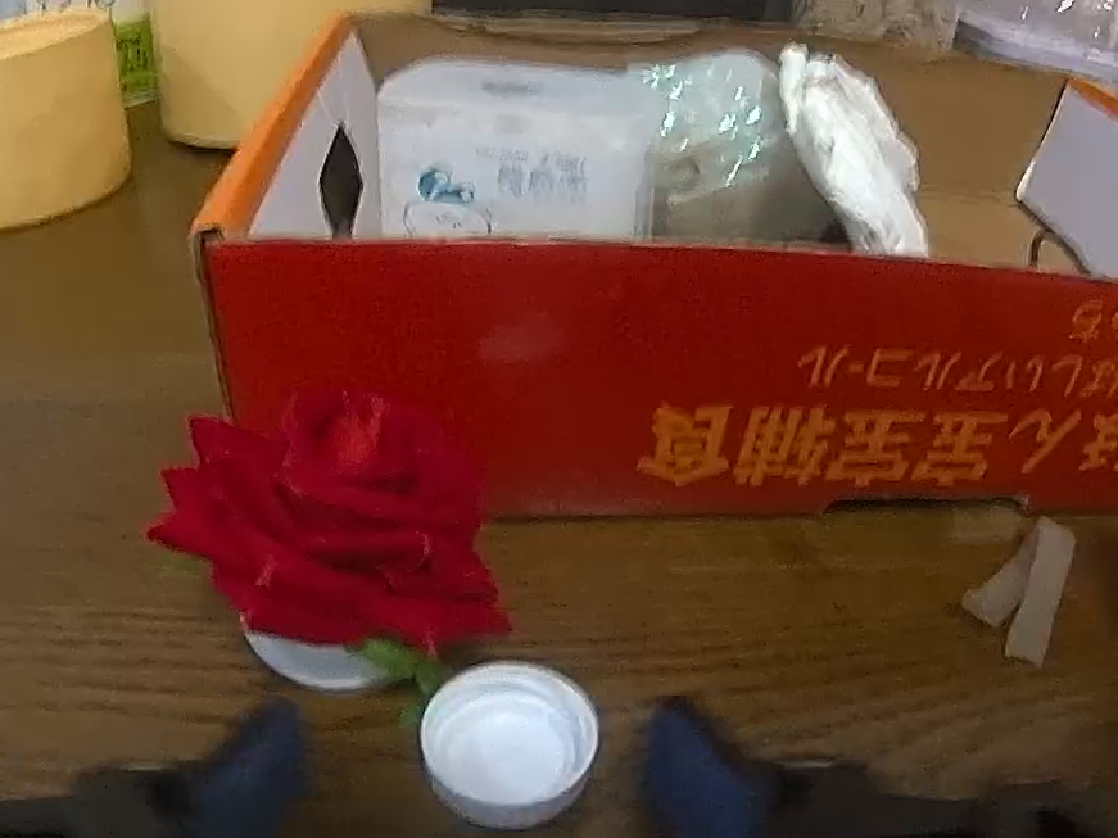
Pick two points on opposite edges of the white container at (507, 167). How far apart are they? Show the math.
True size ≈ 6.2 cm
Edges: (378, 148), (652, 151)
Size in pixels = √((652 − 378)² + (151 − 148)²) = 274 px
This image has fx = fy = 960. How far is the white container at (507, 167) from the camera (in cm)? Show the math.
Depth = focal length × true size ÷ size in pixels = 960 × 6.2 ÷ 274 = 21.7 cm
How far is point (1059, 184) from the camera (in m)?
0.355
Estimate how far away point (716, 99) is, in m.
0.226
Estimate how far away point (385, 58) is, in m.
0.354
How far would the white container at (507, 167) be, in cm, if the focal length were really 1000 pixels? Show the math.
Depth = focal length × true size ÷ size in pixels = 1000 × 6.2 ÷ 274 = 22.6 cm
